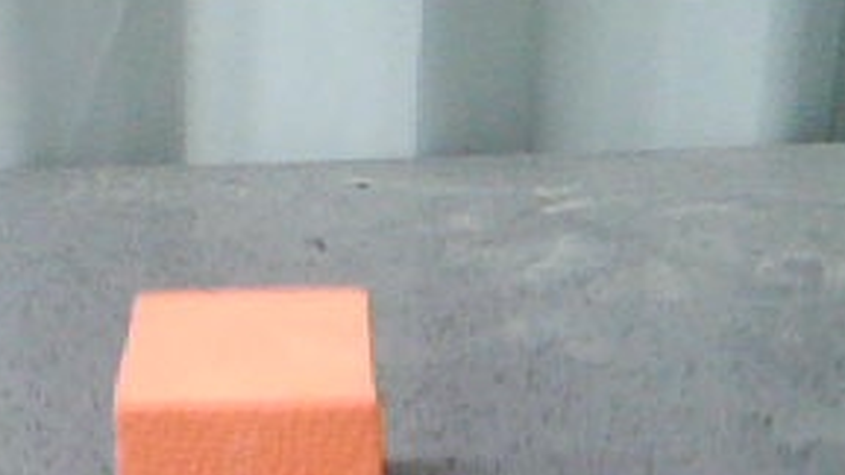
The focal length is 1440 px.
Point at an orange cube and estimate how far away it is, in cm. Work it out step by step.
Position in the image: (253, 426)
Edges: (119, 461), (383, 456)
Size in the image = sqrt((383 - 119)**2 + (461 - 456)**2) = 264 px
True size ~ 5.8 cm
Distance from the camera = focal length * true size / size in the image = 1440 * 5.8 / 264 = 31.6 cm
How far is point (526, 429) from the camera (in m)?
0.422
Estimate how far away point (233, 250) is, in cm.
56.6
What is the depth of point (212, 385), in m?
0.318
